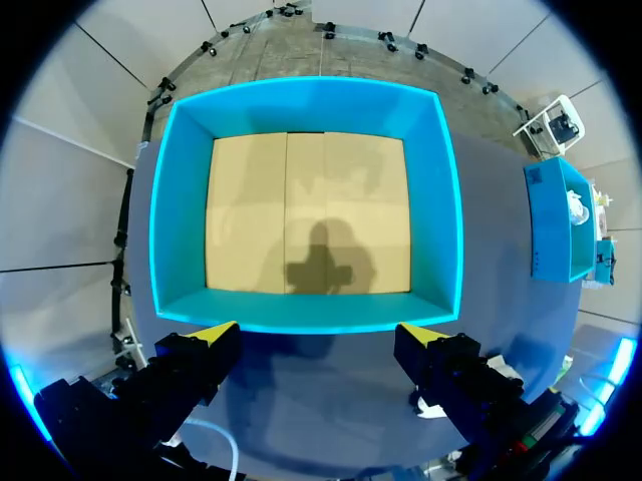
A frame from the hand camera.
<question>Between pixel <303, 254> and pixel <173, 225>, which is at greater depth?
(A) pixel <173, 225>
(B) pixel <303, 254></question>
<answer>(B)</answer>
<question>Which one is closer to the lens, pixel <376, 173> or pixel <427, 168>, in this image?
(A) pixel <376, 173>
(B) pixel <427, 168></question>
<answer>(B)</answer>
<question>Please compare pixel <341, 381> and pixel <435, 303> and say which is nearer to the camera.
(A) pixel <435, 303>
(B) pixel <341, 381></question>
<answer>(A)</answer>
